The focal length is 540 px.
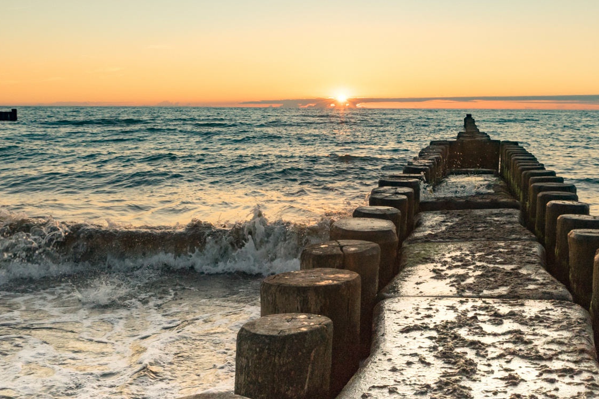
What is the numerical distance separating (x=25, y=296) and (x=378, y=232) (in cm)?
509

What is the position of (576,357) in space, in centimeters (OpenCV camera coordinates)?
(122, 70, 232)

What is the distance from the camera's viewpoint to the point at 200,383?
4.26m

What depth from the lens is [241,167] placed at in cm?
1993

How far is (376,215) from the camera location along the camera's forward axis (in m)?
3.97

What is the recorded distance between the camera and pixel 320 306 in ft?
7.88

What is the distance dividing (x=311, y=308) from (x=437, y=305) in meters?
0.93

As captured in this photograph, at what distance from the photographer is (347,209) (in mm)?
11466

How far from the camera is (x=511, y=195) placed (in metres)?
7.11

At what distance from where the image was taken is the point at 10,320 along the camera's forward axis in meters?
5.87

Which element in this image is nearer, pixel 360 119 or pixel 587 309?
pixel 587 309

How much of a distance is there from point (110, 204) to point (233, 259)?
5866 mm

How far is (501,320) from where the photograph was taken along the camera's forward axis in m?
2.74

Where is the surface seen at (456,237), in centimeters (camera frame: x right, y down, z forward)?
(135, 33, 452)

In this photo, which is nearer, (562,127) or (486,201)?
(486,201)

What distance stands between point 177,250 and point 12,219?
10.5 ft

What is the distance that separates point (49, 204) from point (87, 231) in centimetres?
440

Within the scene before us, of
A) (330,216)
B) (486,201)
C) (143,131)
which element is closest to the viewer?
(486,201)

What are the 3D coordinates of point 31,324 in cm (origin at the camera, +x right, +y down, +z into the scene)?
(-269, 126, 573)

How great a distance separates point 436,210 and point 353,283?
360 centimetres

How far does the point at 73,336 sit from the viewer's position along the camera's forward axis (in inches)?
212

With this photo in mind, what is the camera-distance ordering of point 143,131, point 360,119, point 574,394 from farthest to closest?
point 360,119 → point 143,131 → point 574,394

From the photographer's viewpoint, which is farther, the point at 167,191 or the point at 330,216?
the point at 167,191
